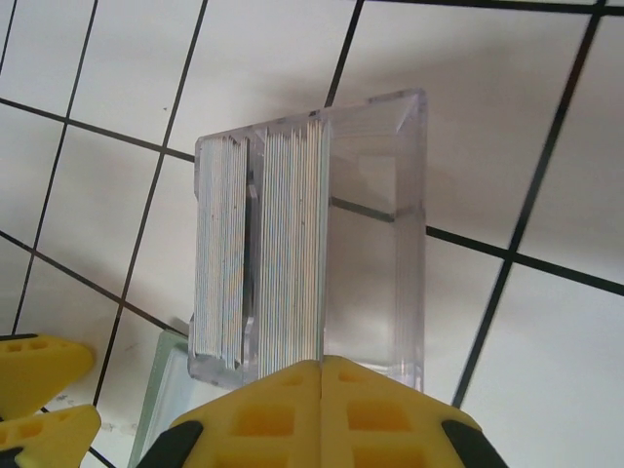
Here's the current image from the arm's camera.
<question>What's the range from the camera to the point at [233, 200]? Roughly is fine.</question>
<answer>The point at [233, 200] has a depth from the camera of 5 in.</answer>
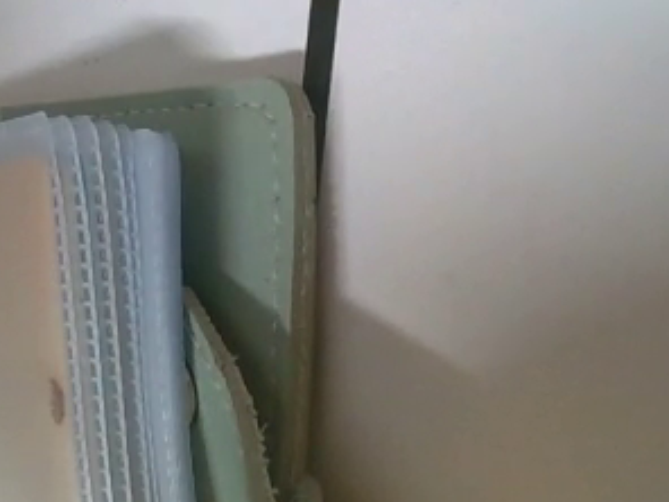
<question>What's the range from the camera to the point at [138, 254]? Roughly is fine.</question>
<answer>The point at [138, 254] has a depth from the camera of 4 in.</answer>
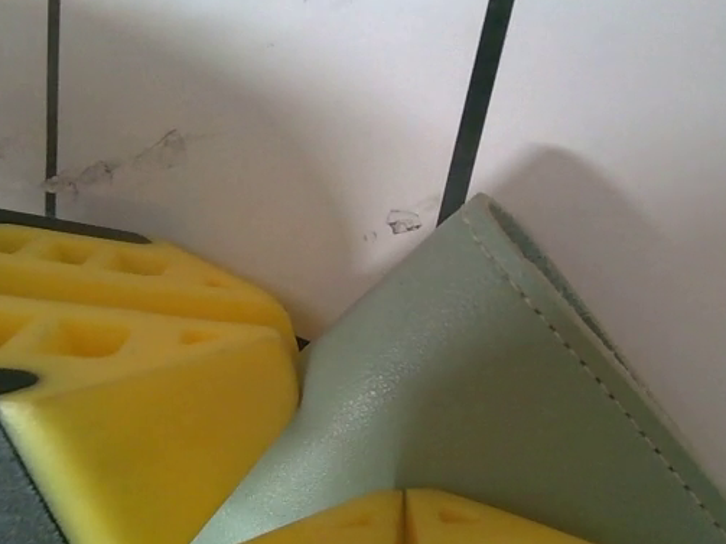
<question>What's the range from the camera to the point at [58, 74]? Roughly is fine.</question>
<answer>The point at [58, 74] has a depth from the camera of 5 in.</answer>
